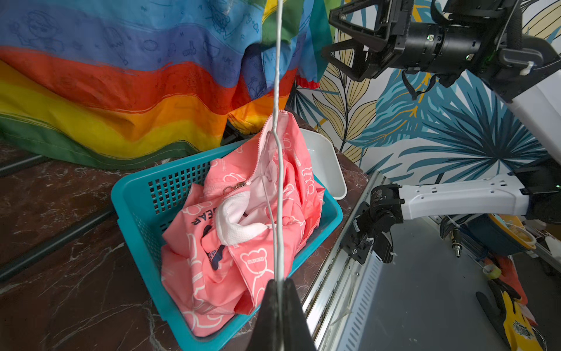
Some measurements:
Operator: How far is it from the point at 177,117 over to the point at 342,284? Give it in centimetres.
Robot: Somewhere around 48.7 cm.
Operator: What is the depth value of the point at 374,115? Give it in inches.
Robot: Somewhere near 28.2 in.
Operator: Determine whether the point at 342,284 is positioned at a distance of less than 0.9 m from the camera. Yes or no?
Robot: Yes.
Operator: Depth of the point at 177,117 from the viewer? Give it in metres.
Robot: Maybe 0.383 m.
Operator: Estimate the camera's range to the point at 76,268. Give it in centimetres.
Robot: Maybe 29.8 cm.
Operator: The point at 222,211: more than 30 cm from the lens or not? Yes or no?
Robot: No.
